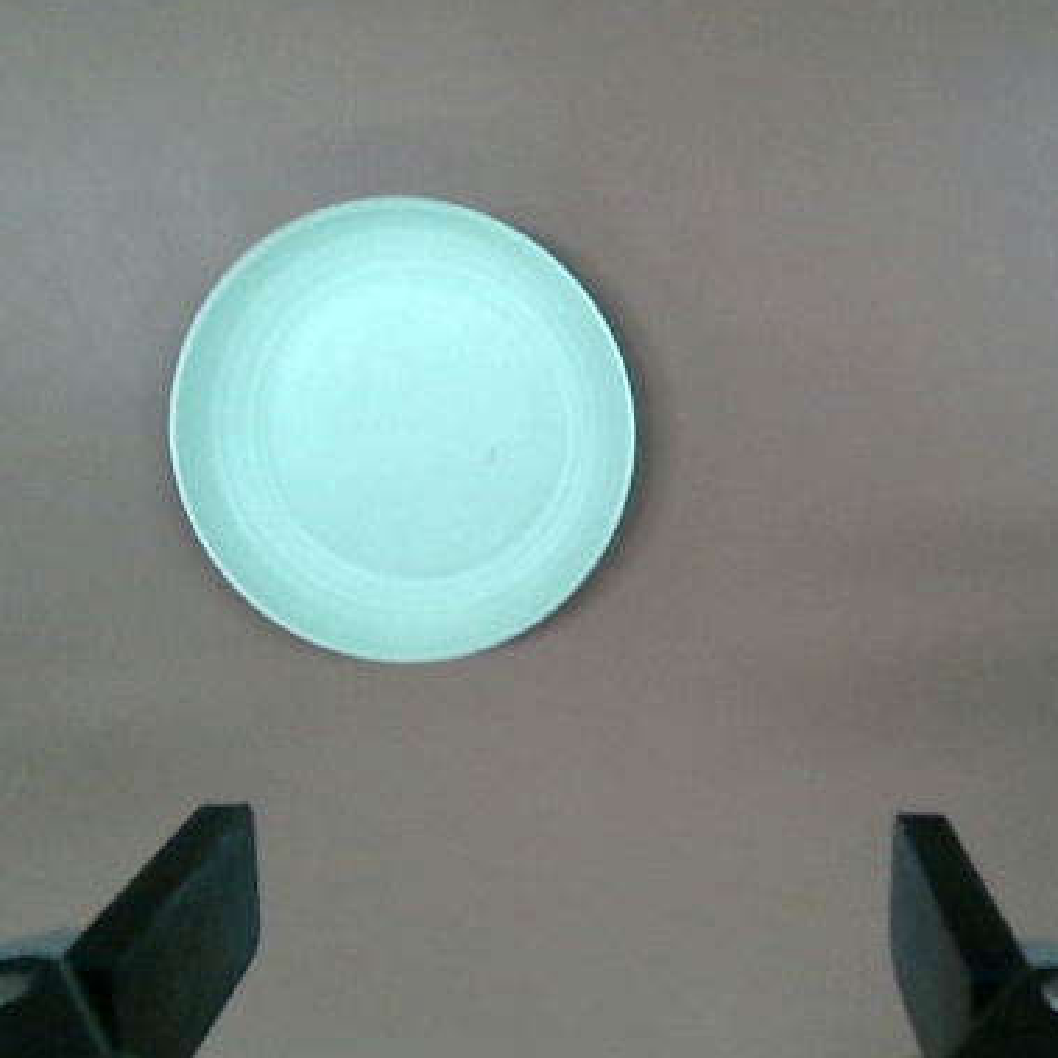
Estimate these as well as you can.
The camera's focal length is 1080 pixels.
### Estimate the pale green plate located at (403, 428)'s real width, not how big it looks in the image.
Approximately 228 millimetres.

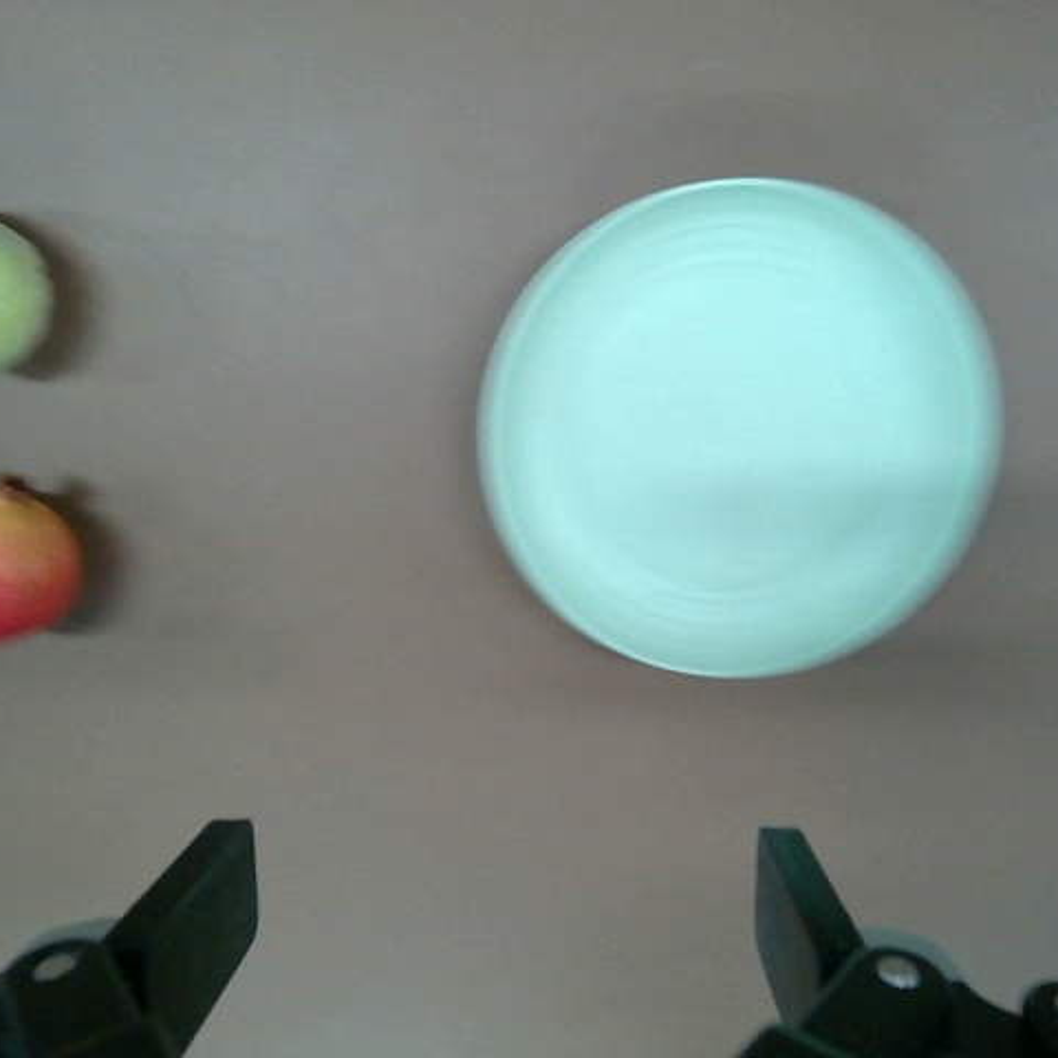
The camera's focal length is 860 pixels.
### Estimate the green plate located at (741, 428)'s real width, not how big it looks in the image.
Approximately 247 millimetres.

